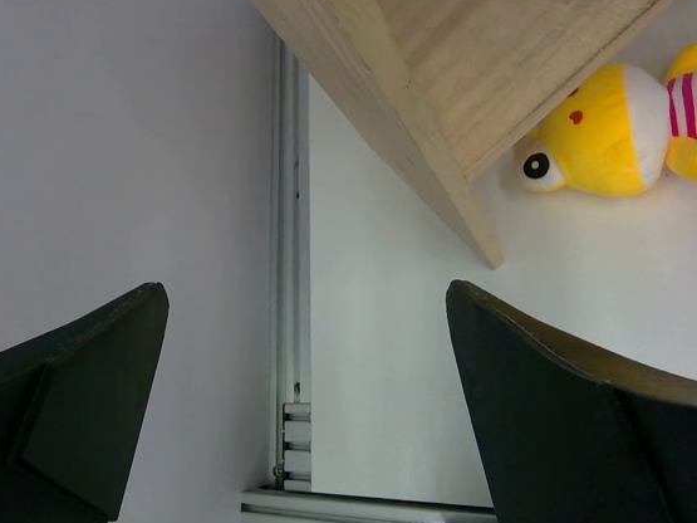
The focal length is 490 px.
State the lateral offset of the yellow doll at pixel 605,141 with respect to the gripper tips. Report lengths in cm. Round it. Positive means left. -24
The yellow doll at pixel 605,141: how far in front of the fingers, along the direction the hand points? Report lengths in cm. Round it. 22
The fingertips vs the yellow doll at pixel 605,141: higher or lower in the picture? lower
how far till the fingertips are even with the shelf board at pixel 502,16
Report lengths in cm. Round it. 22
